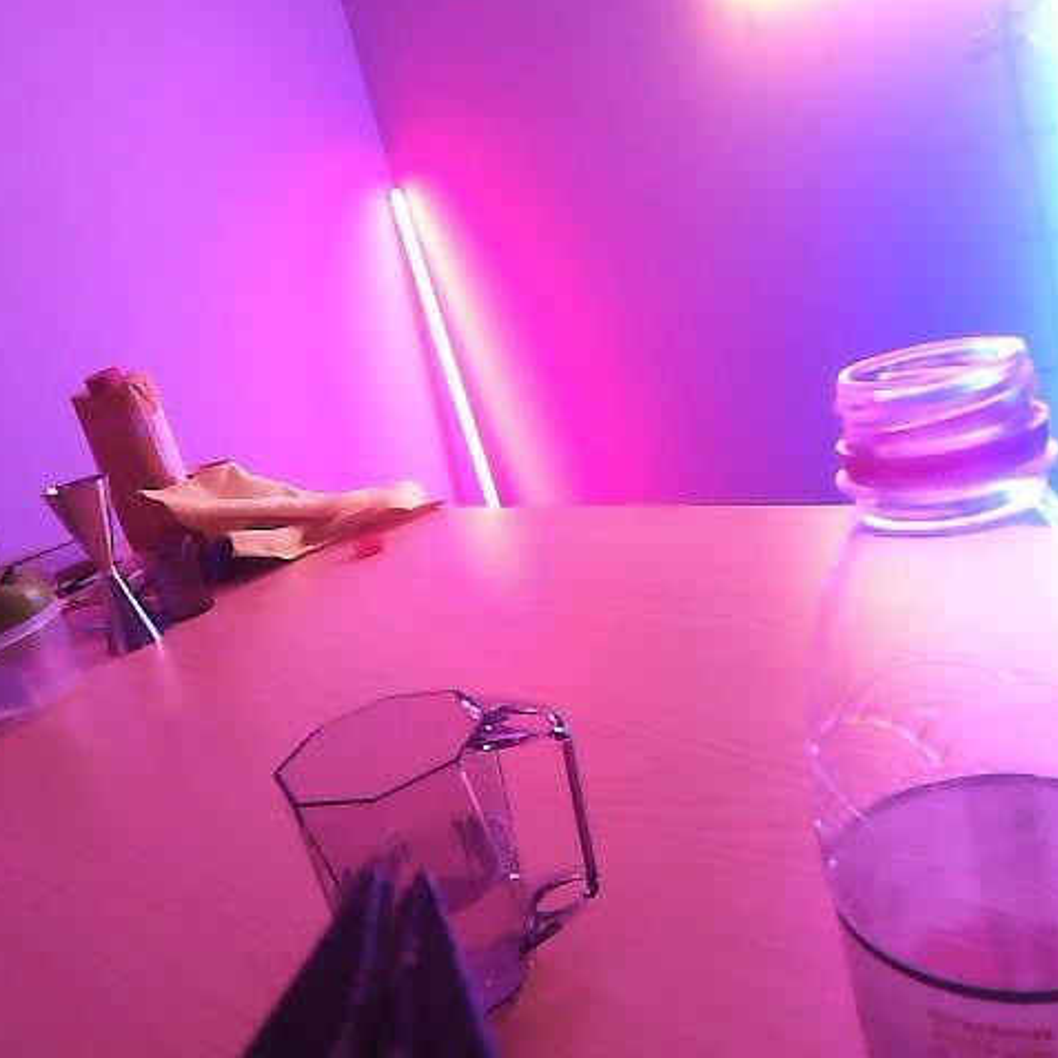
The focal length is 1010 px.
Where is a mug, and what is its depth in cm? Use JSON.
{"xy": [398, 790], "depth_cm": 33.6}
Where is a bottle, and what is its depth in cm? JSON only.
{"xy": [1003, 748], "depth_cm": 17.2}
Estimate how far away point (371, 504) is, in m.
1.152
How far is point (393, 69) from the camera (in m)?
2.504
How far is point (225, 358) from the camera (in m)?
2.200
